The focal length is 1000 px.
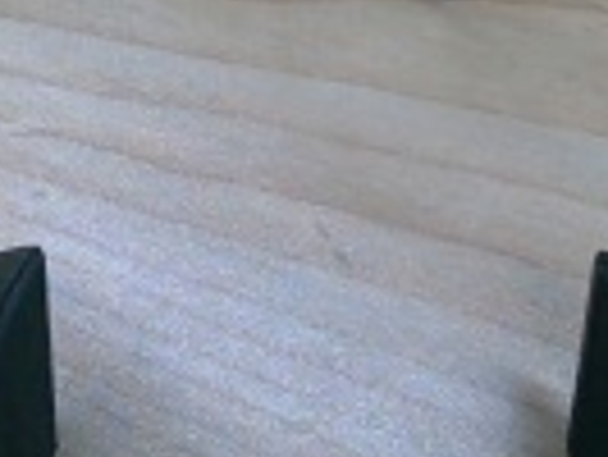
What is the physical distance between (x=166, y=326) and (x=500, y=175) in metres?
0.046

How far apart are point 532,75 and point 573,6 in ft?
0.049

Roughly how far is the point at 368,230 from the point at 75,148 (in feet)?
0.126

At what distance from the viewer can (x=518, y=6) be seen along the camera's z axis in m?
0.144

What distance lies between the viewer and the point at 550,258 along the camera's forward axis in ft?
0.397

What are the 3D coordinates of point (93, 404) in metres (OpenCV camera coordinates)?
(-0.023, 0.019, 0.107)

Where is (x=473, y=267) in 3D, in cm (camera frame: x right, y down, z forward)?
(2.0, 0.5, 11.9)

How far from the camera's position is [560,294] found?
11.9 cm

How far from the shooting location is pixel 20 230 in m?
0.119

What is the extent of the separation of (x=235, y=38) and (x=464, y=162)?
35 mm

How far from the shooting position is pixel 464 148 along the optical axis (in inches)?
5.09

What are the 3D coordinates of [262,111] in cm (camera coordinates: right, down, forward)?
(-0.6, -1.5, 13.0)

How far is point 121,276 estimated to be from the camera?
0.380 ft

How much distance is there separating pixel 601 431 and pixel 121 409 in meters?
0.049

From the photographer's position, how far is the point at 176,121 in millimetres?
129

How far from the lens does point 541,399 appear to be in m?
0.111

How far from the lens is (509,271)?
0.392ft
